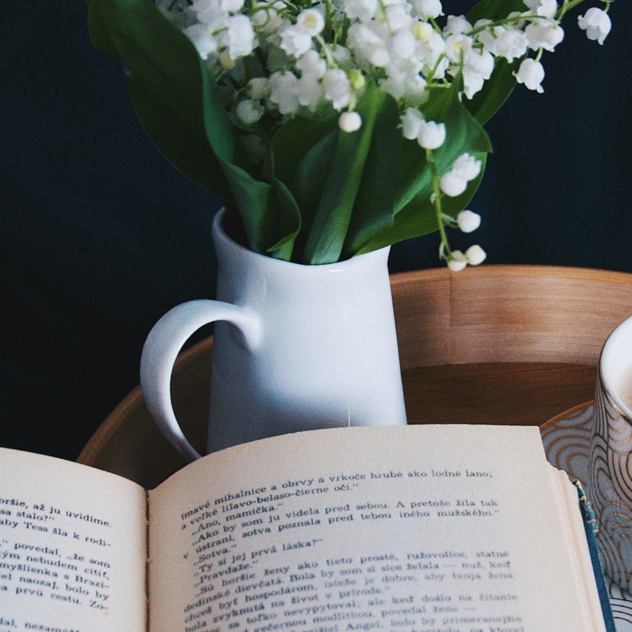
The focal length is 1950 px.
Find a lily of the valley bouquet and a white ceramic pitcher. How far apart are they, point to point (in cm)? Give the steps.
Lily of the valley bouquet: pixel (322, 34), depth ≈ 64.1 cm
White ceramic pitcher: pixel (283, 347), depth ≈ 67.6 cm
Offset across the image ≈ 10.3 cm
Depth offset = 67.6 - 64.1 = 3.5 cm
Straight-line distance = sqrt(offset across the image^2 + depth offset^2) = sqrt(10.3^2 + 3.5^2) = 10.9 cm
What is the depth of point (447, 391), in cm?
83.8
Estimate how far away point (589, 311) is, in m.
0.86
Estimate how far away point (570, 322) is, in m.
0.86
